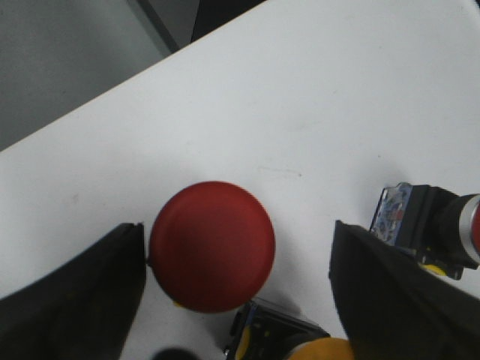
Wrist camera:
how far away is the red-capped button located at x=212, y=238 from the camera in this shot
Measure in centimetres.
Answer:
10.8 cm
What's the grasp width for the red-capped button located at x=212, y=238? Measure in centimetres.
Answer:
3.7 cm
